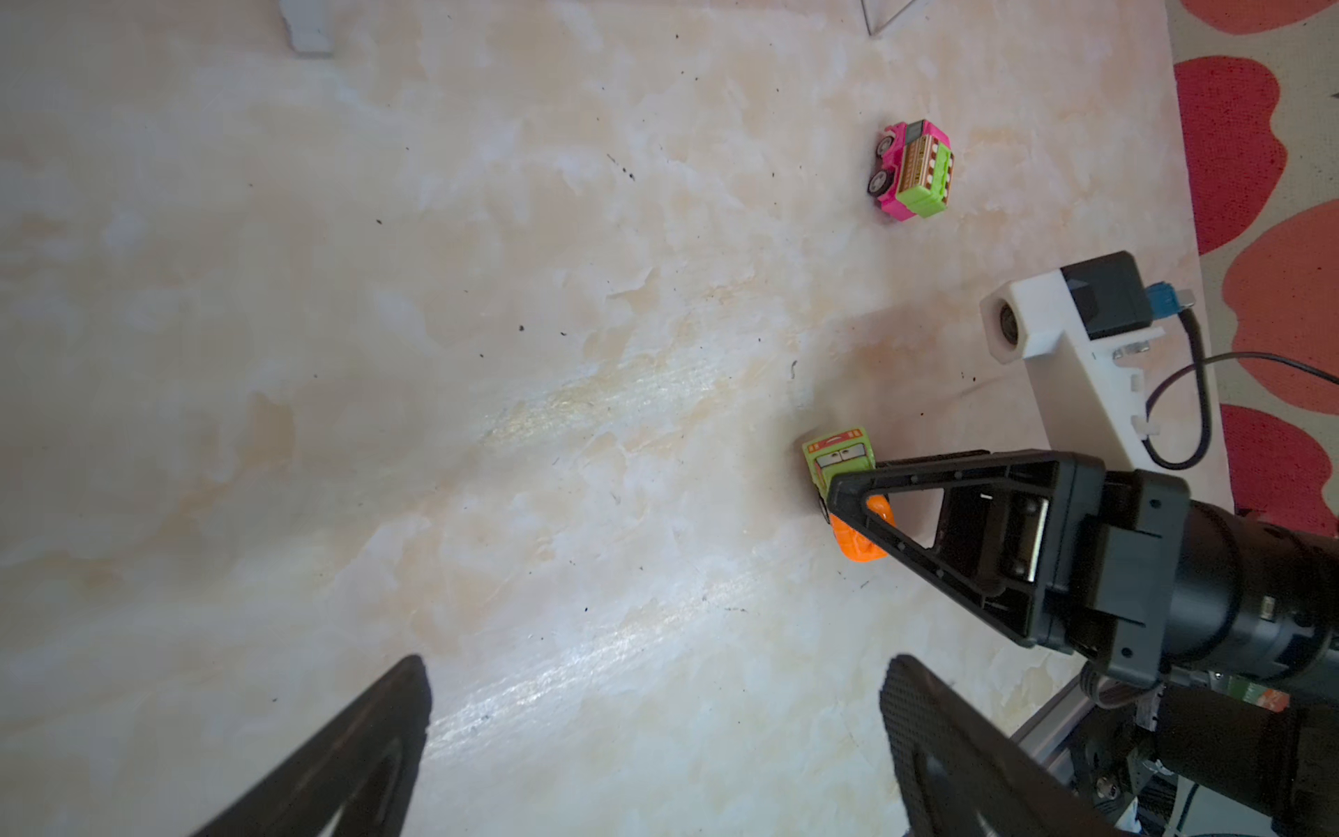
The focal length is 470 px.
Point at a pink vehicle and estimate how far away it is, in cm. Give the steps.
Pixel: (913, 152)
Opposite edges: (876, 163), (950, 177)
Size in pixels = √((950 − 876)² + (177 − 163)²) = 75 px
Physical size ≈ 3.9 cm
Depth = focal length × physical size / size in pixels = 470 × 3.9 / 75 = 24.4 cm
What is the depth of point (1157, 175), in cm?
42.3
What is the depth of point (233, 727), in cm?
14.3
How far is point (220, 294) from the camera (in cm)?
14.5
